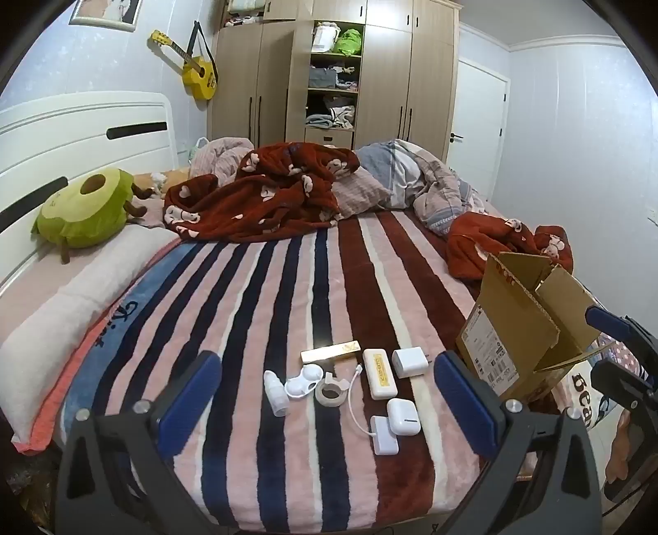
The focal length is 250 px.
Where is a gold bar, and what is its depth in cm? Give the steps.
Position in the image: (323, 353)
Edges: (301, 358), (360, 346)
Size in the image = sqrt((360 - 301)**2 + (358 - 346)**2) = 60 px
Real size ~ 8.9 cm
Distance from the camera = focal length * real size / size in the image = 250 * 8.9 / 60 = 37.1 cm
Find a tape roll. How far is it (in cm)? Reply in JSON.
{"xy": [327, 394], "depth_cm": 31.2}
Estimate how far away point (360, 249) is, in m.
0.69
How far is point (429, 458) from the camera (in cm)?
23.6
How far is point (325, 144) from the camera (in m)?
1.94
